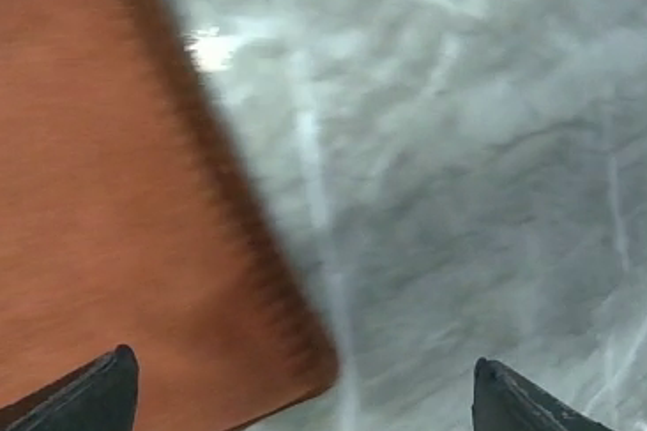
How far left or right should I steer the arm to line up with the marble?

Right 2.5 inches

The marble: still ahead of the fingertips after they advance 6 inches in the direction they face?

No

